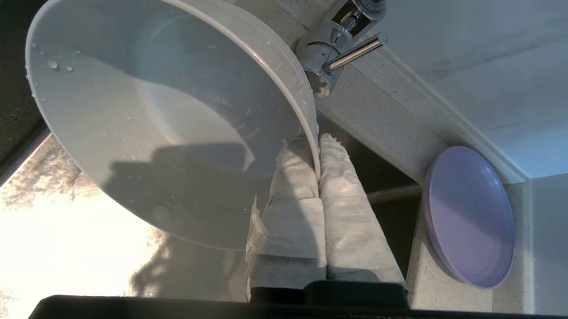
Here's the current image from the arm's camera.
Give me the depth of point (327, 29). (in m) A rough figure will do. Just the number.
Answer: 0.30
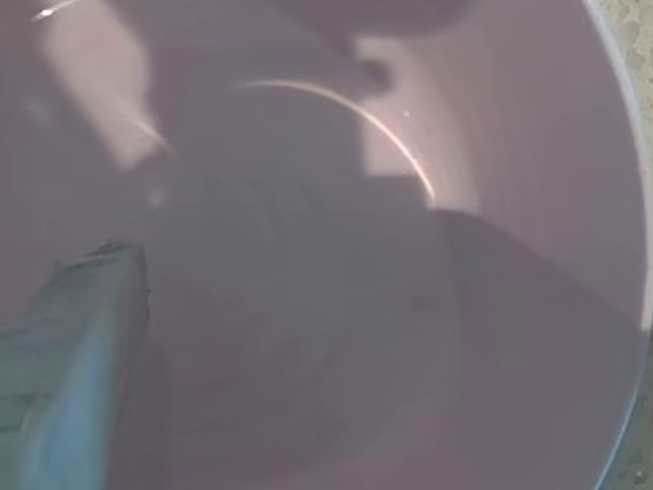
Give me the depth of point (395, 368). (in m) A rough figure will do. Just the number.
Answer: 0.15
